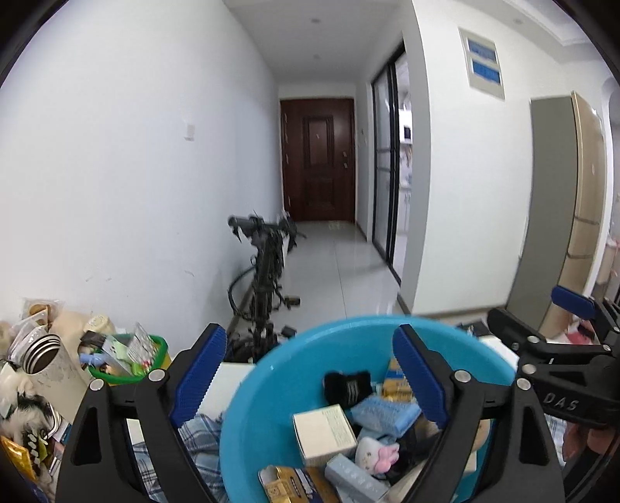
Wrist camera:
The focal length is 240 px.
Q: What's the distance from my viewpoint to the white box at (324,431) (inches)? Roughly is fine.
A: roughly 8 in
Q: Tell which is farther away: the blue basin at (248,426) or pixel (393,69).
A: pixel (393,69)
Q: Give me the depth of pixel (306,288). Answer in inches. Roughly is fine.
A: roughly 82 in
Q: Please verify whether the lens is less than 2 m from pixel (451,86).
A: yes
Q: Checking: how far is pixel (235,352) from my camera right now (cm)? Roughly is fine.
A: roughly 104 cm
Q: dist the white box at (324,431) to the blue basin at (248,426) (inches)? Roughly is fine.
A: roughly 3 in
